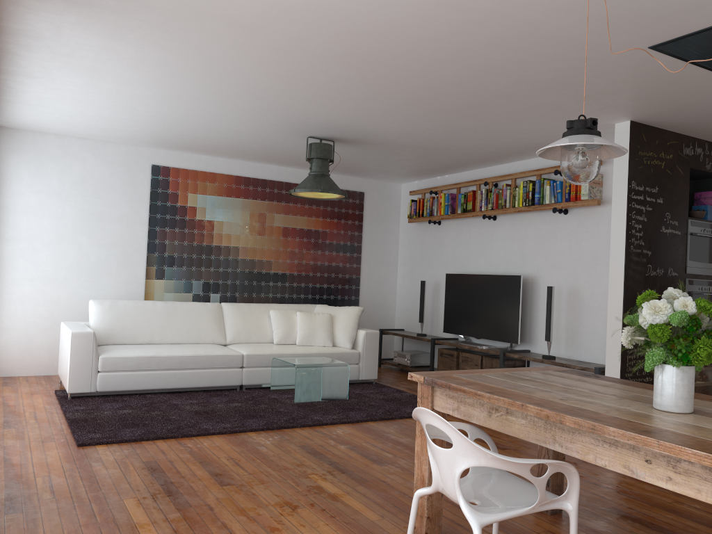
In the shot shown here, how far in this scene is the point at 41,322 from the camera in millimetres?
6365

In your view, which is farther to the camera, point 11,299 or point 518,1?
point 11,299

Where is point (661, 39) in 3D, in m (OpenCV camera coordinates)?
(1.63, -1.21, 3.28)

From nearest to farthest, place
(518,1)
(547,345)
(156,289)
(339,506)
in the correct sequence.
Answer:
1. (518,1)
2. (339,506)
3. (547,345)
4. (156,289)

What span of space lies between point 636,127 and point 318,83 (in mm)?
2561

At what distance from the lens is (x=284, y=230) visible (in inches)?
303

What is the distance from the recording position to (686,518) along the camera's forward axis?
3187 mm

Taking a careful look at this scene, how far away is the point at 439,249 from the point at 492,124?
279cm

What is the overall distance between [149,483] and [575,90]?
3.62 m

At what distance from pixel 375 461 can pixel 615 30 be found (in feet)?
9.34

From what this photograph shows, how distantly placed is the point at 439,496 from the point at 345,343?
3859 millimetres

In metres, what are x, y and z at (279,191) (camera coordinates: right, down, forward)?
(-0.95, -0.94, 7.67)

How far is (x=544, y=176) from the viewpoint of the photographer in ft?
20.7

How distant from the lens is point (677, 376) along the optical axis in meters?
2.17

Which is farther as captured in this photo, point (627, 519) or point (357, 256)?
point (357, 256)

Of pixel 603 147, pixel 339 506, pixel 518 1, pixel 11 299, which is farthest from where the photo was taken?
pixel 11 299

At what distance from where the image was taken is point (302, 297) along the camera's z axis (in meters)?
7.83

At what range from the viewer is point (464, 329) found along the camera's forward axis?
699 cm

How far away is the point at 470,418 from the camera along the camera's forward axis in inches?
100.0

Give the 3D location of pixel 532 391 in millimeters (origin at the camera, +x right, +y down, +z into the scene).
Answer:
(712, 502, 2482)

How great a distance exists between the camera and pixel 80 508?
115 inches

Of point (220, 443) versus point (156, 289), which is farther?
point (156, 289)

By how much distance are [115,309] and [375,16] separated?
411 cm
